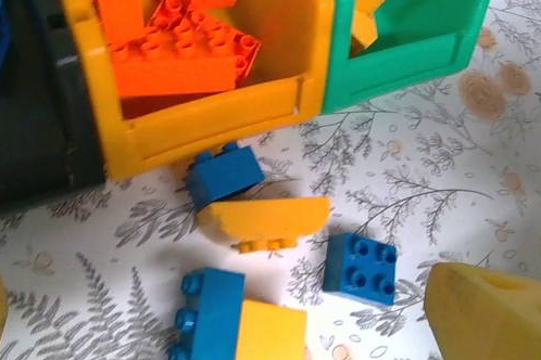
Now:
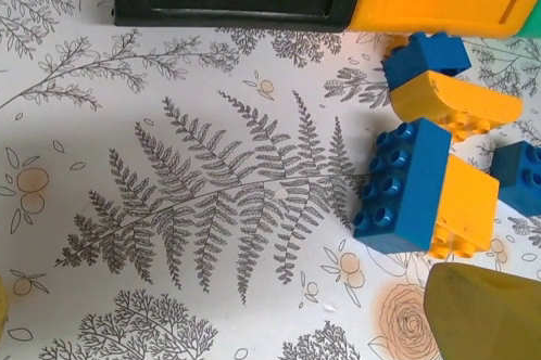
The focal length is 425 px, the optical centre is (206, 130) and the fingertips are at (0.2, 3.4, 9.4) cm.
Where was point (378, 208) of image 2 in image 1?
out of view
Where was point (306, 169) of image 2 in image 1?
[101, 346]
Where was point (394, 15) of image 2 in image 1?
[161, 151]
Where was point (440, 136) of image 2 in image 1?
[229, 283]
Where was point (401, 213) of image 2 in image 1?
out of view
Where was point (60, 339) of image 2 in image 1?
out of view
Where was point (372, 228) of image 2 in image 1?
out of view
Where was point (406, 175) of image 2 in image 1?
[192, 347]
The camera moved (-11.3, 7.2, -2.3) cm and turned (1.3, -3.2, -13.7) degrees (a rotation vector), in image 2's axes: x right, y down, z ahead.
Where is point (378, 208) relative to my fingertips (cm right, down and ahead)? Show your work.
Same point in image 1: out of view, so can't triangulate
Estimated depth ≈ 19.9 cm
Right of the camera = (x - centre x) × depth / focal length = (378 - 206) × 19.9 / 425 = 8.1 cm
Down from the camera = (y - centre y) × depth / focal length = (208 - 130) × 19.9 / 425 = 3.7 cm
Offset = (right, down, depth) - fingertips = (8.1, 3.7, 19.9) - (0.2, 3.4, 9.4) = (7.9, 0.3, 10.5) cm
Is that point where the fingertips would close? no
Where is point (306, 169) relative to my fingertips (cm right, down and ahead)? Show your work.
Same point in image 1: (101, 346)
Lens distortion: small
Without the rotation = (101, 346) rotated by (-1.3, 3.2, 13.7) degrees = (76, 327)
Parallax in x = 76 - 306 = -230 px
Pixels from centre = 76 - 206 = -130 px
Depth = (focal length × move right - pixels from centre × move ahead) / parallax = (425 × (-11.3) - (-130) × (-2.3)) / (-230) = (-4802.5 - 299) / (-230) = -5101.5 / (-230) = 22.2 cm
Right of the camera = (x - centre x) × depth / focal length = (306 - 206) × 22.2 / 425 = 5.2 cm
Down from the camera = (y - centre y) × depth / focal length = (169 - 130) × 22.2 / 425 = 2.0 cm
Offset = (right, down, depth) - fingertips = (5.2, 2.0, 22.2) - (0.2, 3.4, 9.4) = (5.0, -1.4, 12.8) cm
Is that point where the fingertips would close? no
